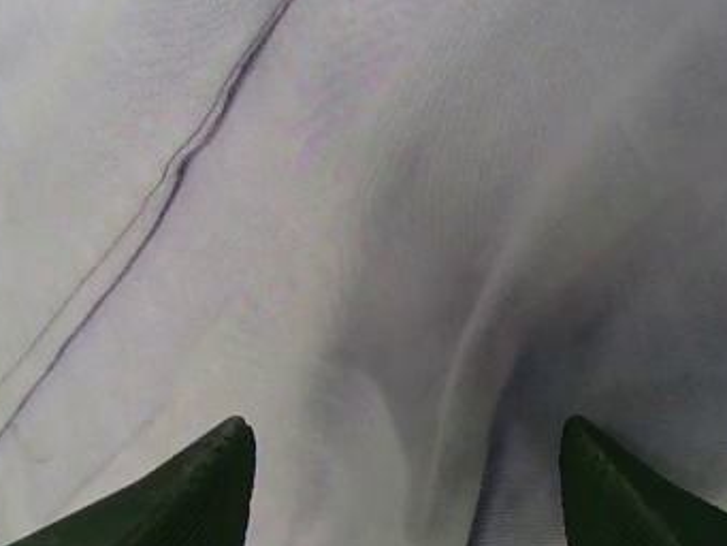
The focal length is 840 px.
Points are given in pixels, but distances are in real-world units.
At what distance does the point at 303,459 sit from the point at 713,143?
115 millimetres

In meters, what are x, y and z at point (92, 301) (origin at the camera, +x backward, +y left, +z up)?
(-0.229, 0.072, -0.008)

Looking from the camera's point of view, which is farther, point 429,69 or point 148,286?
point 148,286

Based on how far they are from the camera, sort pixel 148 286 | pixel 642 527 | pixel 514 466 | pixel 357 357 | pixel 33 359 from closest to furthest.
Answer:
1. pixel 642 527
2. pixel 514 466
3. pixel 357 357
4. pixel 148 286
5. pixel 33 359

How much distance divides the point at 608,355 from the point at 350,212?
0.059m

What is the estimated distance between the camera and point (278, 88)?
0.571 feet

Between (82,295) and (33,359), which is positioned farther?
(33,359)

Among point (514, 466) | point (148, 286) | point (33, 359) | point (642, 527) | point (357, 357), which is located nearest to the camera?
point (642, 527)

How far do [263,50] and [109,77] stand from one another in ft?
0.163

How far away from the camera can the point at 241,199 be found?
188mm

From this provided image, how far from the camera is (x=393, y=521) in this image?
0.585 feet

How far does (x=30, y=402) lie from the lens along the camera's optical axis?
0.261 meters

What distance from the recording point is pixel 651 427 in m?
0.138

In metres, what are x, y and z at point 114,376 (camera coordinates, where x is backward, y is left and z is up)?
(-0.232, 0.068, -0.029)

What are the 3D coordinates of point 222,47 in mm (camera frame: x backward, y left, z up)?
(-180, 29, 47)

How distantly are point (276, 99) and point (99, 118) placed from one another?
5.8 centimetres

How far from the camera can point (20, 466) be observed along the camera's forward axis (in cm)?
27.3

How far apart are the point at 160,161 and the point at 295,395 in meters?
0.063

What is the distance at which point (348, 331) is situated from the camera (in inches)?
6.98

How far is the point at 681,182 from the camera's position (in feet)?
0.422

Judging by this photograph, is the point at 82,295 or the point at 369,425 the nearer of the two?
the point at 369,425

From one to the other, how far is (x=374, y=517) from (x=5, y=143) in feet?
0.473

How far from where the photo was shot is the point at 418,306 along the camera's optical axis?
0.165m
